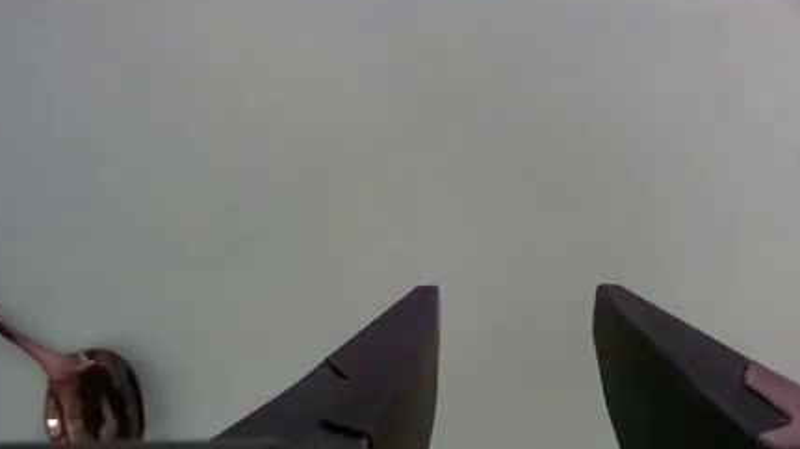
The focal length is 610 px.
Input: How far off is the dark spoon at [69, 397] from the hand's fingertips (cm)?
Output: 20.5
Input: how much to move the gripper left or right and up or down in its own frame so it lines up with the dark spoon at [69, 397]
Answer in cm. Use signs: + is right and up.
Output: [-16.2, -8.6]
